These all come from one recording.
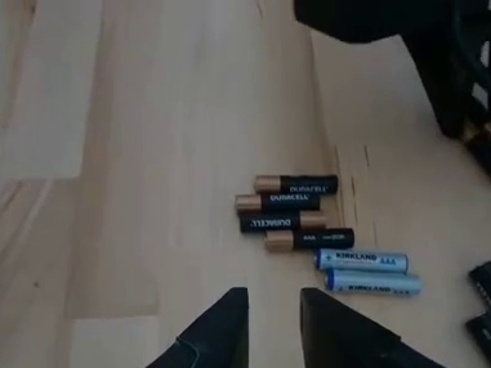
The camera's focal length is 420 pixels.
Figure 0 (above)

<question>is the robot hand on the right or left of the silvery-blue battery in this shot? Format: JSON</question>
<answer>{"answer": "left"}</answer>
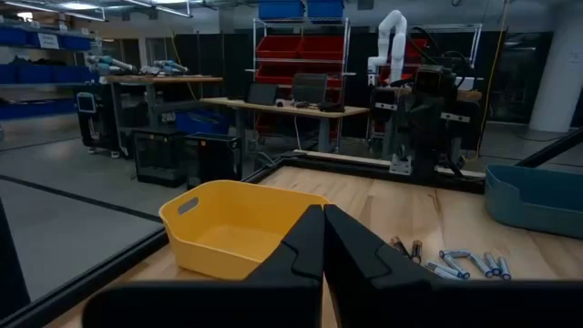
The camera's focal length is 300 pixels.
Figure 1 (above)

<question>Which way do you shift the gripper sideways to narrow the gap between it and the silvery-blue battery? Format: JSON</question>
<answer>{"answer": "right"}</answer>
